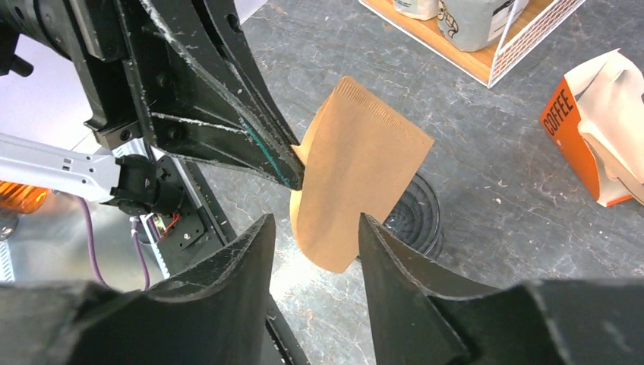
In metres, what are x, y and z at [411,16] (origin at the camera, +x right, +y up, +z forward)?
(0.153, 0.280, 0.547)

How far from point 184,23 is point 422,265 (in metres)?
0.126

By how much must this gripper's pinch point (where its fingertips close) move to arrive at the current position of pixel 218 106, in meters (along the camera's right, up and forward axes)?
(-0.046, 0.054, 0.005)

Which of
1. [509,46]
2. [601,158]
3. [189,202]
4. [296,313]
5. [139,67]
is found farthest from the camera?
[189,202]

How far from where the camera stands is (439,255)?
448 mm

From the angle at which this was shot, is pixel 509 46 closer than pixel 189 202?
Yes

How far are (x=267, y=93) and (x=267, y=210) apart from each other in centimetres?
42.0

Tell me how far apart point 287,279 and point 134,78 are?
1.384 ft

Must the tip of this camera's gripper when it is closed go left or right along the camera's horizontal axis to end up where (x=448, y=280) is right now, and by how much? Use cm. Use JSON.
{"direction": "right", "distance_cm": 3.2}

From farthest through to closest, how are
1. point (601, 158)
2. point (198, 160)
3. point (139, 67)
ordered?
point (601, 158)
point (198, 160)
point (139, 67)

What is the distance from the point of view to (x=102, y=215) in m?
0.683

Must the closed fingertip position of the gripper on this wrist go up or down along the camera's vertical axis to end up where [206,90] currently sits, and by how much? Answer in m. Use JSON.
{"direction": "up", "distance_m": 0.061}

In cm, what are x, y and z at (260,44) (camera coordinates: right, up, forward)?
(-12.3, 28.4, 66.8)

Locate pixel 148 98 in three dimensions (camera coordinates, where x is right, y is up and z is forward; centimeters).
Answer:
(-8.1, 4.0, 15.2)

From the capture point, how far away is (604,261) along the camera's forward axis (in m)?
0.392

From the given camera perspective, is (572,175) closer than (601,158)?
No

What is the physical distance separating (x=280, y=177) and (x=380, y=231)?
0.212 feet

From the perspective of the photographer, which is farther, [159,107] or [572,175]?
[572,175]

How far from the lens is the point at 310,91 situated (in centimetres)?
59.8

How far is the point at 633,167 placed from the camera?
1.197ft

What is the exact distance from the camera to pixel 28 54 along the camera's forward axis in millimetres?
585

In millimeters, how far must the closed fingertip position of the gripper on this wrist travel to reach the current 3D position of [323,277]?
371

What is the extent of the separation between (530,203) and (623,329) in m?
0.475

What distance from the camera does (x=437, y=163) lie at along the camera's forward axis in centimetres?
48.8

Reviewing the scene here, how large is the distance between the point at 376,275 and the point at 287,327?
1.475 ft

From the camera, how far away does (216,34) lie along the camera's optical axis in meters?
0.142

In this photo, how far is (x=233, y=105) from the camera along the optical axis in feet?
0.475
